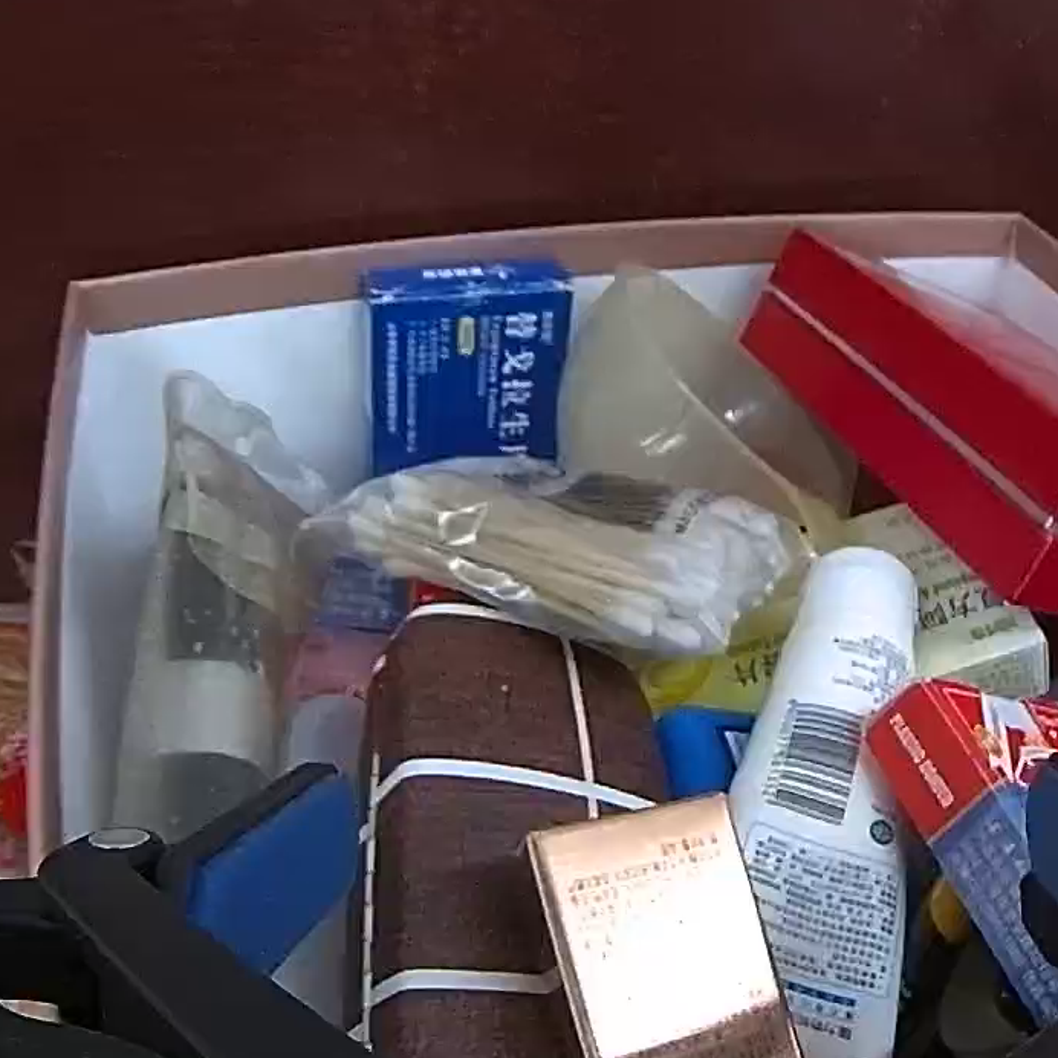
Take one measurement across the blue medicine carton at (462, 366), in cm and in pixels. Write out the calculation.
Actual span ≈ 5.4 cm
Opposite edges: (370, 371), (565, 361)
Apparent span = sqrt((565 - 370)^2 + (371 - 361)^2) = 195 px
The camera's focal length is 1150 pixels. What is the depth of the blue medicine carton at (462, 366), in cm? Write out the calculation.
Depth = focal length * actual span / apparent span = 1150 * 5.4 / 195 = 31.8 cm
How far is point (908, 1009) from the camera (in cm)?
19.6
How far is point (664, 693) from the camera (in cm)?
23.6
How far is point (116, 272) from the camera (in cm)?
27.3
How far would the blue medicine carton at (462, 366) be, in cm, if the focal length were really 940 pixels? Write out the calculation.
Depth = focal length * actual span / apparent span = 940 * 5.4 / 195 = 26.0 cm
